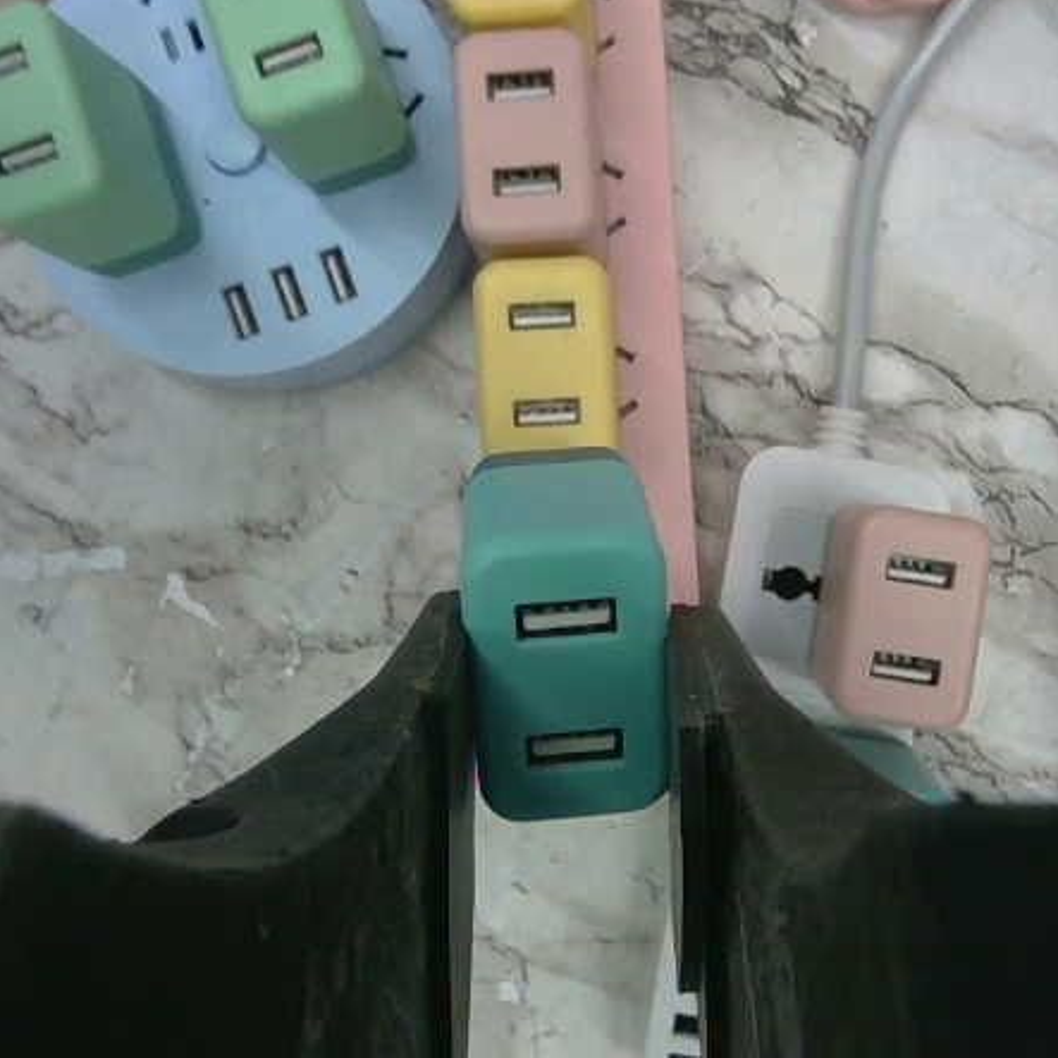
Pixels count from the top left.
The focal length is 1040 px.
**Question:** In a depth map where nearer surfaces are rendered brighter, which of the teal plug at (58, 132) or the teal adapter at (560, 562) would appear darker?
**Answer:** the teal plug

**Question:** An arrow drawn on the photo from the teal adapter to the teal plug points which way horizontally, right or left?
**Answer:** left

**Question:** If the image centre were the origin and the x-axis pointed left, would the teal plug's x value be positive or negative?
**Answer:** positive

**Question:** Comparing closeness to the camera, which of these claims is a mistake: the teal plug is nearer or the teal adapter is nearer?
**Answer:** the teal plug is nearer

**Question:** If a waterline drawn on the image rose steadily from its bottom edge, which of the teal plug or the teal adapter would it reach last?
**Answer:** the teal plug

